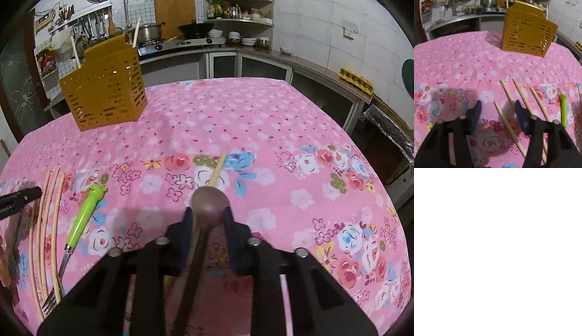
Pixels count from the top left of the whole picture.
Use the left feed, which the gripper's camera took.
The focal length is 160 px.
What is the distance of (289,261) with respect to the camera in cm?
6.5

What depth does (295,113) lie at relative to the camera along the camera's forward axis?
25.4 cm

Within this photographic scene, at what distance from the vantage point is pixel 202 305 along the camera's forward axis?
85 mm

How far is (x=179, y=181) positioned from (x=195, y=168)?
24 millimetres

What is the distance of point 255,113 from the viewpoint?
24.8cm

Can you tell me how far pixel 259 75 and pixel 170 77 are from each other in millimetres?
694

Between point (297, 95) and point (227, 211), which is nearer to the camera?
point (227, 211)

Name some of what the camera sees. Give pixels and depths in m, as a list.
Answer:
- green frog-handled fork (84, 217): 0.125 m
- yellow slotted utensil holder (106, 91): 0.204 m
- brown wooden spoon (210, 204): 0.126 m

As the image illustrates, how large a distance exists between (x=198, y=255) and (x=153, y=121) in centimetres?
21.0

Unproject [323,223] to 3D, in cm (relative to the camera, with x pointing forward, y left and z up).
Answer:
(11.9, -11.4, -5.3)

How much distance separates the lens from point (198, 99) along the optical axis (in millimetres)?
288

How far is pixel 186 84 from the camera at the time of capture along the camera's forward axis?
0.355 m

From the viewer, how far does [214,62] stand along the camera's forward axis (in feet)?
3.464

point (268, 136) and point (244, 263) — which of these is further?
point (268, 136)

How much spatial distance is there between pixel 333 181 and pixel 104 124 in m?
0.380

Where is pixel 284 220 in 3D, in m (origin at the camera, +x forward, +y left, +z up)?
(0.127, -0.070, -0.046)

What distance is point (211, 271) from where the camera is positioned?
0.340ft

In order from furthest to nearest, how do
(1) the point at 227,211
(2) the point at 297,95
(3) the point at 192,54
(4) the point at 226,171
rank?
(3) the point at 192,54 → (2) the point at 297,95 → (4) the point at 226,171 → (1) the point at 227,211
